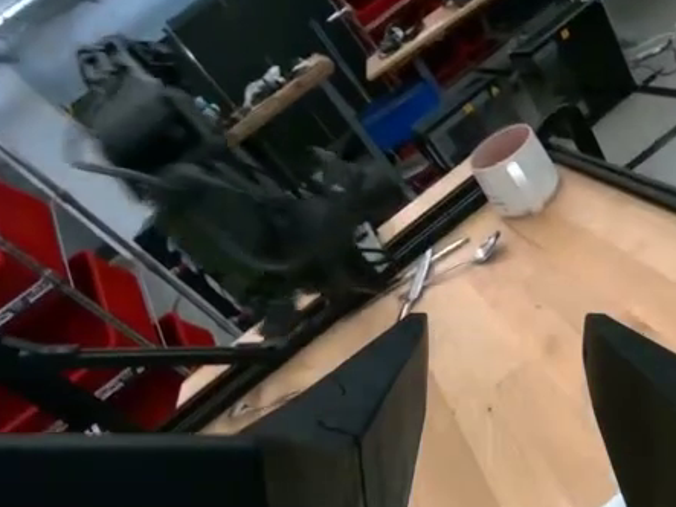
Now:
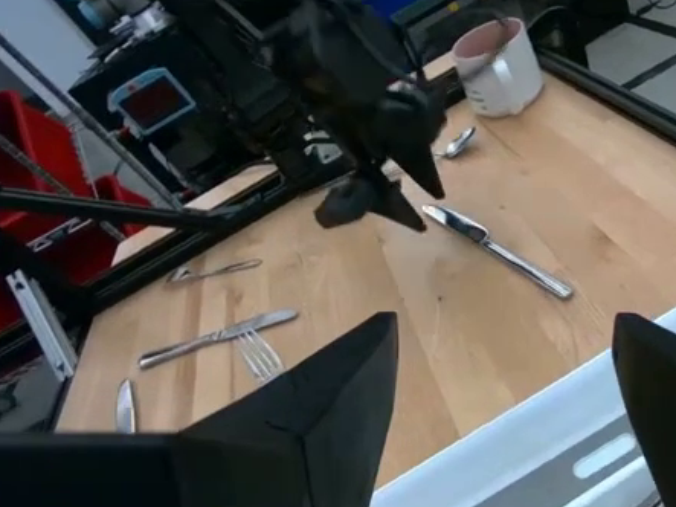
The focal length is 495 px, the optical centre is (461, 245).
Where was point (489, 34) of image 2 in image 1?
[500, 143]
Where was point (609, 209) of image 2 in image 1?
[644, 296]
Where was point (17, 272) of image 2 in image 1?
[93, 426]
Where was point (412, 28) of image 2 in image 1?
[433, 133]
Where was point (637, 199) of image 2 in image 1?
[670, 282]
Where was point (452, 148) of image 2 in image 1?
[481, 253]
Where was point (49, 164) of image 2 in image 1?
[118, 310]
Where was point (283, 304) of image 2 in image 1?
hidden
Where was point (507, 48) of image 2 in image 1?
[519, 153]
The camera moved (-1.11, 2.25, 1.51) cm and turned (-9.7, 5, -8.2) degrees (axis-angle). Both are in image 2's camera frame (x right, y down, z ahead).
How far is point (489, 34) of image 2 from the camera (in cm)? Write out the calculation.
In image 1: (500, 143)
Lens distortion: small
With the camera's turn undone = (500, 143) rotated by (9.7, -5, 8.2) degrees = (479, 56)
Disparity in y = 56 - 34 = 22 px
Pixels from centre = 56 - 245 = -189 px
Depth = (focal length × move down - pixels from centre × move ahead) / disparity = (495 × 2.25 - (-189) × 1.51) / 22 = (1113.75 - (-285.39)) / 22 = 1399.14 / 22 = 63.6 cm
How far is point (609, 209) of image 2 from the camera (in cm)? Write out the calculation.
In image 1: (644, 296)
Lens distortion: small
With the camera's turn undone = (644, 296) rotated by (9.7, -5, 8.2) degrees = (592, 234)
Disparity in y = 234 - 209 = 25 px
Pixels from centre = 234 - 245 = -11 px
Depth = (focal length × move down - pixels from centre × move ahead) / disparity = (495 × 2.25 - (-11) × 1.51) / 25 = (1113.75 - (-16.61)) / 25 = 1130.36 / 25 = 45.2 cm
